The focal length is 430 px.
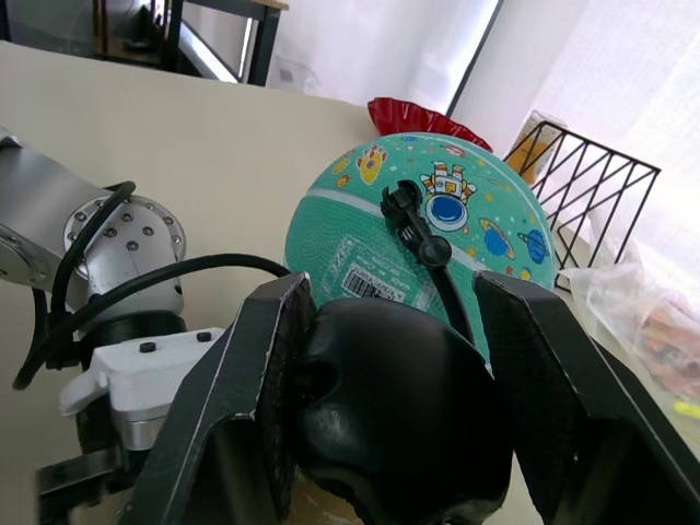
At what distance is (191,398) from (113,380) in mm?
110

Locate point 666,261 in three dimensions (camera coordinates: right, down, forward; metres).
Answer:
(0.500, 0.003, 0.670)

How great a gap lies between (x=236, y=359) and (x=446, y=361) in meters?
0.037

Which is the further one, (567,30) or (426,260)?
(567,30)

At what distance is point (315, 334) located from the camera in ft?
0.267

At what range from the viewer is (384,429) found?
0.220ft

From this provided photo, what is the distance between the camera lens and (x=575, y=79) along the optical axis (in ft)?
2.556

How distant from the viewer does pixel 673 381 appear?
0.412 metres

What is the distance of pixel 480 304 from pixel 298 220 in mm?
178

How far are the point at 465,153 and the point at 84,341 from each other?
0.213 meters

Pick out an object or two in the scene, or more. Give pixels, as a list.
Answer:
- needle (415, 223)

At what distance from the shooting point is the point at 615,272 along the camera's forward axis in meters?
0.465

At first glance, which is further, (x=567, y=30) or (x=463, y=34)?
(x=463, y=34)

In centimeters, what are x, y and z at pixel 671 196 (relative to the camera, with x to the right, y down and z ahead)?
(50.3, -10.0, 66.3)

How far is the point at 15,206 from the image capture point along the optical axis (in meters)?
0.199

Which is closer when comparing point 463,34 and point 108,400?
point 108,400

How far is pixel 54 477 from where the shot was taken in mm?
146

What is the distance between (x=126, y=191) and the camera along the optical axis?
22.0 centimetres
